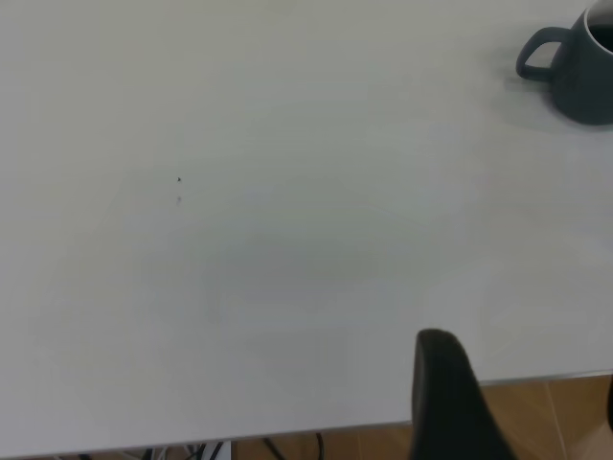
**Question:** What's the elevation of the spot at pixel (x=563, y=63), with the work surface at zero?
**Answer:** 0.042 metres

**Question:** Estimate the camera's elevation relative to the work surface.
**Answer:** 0.467 metres

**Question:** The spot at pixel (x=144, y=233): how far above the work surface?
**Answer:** 0.000 metres

